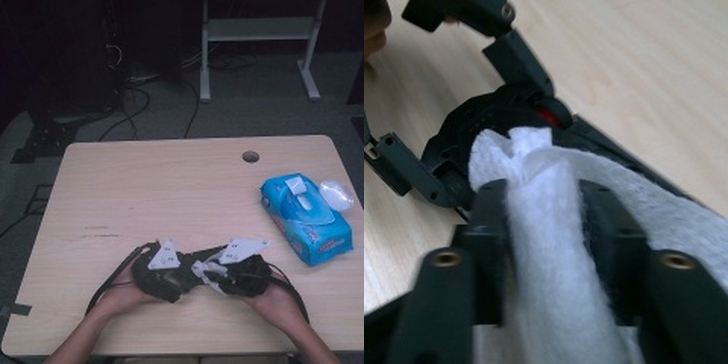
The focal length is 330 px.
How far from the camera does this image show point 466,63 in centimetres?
21.3

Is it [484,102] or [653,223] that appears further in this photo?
[484,102]

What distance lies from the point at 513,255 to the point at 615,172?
46mm

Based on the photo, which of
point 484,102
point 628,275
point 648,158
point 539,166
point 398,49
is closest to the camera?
point 628,275

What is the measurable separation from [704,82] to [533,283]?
211 millimetres

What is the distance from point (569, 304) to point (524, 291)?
0.041ft

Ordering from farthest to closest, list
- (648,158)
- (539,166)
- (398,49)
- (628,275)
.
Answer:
(398,49), (648,158), (539,166), (628,275)

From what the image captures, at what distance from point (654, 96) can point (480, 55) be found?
0.117 meters

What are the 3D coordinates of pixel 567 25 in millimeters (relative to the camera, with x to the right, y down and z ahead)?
(16, -119, 251)

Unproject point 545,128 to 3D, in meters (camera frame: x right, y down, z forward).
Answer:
(-0.001, -0.022, 0.134)

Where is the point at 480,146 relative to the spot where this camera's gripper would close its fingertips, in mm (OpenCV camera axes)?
(-20, -19, 6)

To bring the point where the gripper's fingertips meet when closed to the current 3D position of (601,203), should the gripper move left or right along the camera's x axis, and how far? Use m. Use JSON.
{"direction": "right", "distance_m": 0.018}

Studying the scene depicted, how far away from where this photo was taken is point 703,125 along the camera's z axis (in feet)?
0.692

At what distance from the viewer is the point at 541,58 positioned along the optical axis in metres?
0.226

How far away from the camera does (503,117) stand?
148mm

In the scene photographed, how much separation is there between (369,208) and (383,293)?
42mm

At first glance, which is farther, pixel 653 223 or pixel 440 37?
pixel 440 37

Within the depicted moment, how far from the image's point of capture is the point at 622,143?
19.4 centimetres

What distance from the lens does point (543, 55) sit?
0.228 meters

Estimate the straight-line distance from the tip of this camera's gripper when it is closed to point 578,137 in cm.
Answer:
3.4

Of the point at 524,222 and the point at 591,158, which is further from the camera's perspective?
the point at 591,158

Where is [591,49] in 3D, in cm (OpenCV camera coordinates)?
(3.1, -9.4, 23.8)

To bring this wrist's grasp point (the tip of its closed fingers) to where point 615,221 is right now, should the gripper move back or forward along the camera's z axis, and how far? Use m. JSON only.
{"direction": "back", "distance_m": 0.034}

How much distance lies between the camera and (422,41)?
8.61 inches

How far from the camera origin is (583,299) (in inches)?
2.85

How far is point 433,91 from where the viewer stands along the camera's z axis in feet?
0.640
